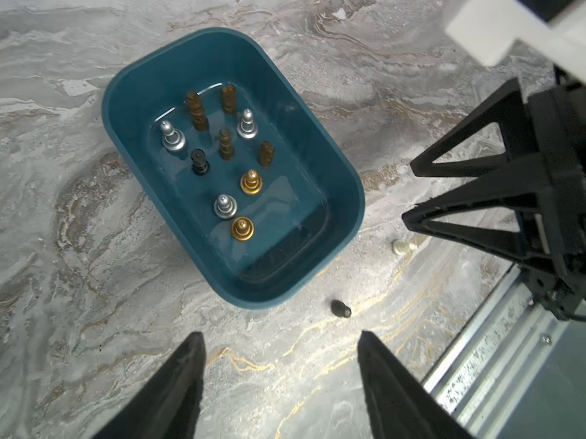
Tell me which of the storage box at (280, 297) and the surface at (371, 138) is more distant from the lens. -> surface at (371, 138)
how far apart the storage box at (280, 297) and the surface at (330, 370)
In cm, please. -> 11.8
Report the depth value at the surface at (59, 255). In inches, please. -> 9.2
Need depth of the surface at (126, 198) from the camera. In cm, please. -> 25.4
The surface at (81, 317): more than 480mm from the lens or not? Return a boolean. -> false
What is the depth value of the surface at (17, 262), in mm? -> 226
